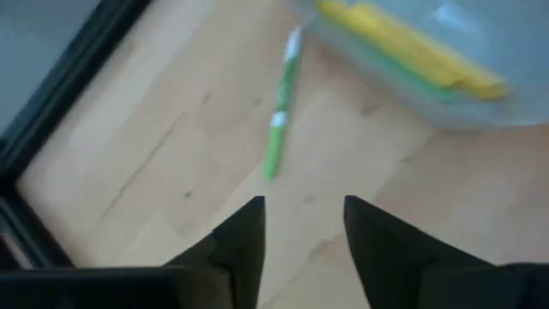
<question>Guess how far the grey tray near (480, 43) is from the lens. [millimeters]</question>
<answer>223</answer>
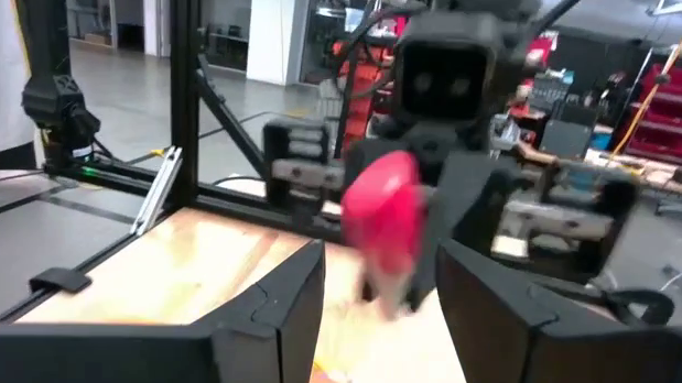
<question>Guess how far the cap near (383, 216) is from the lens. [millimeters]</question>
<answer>86</answer>
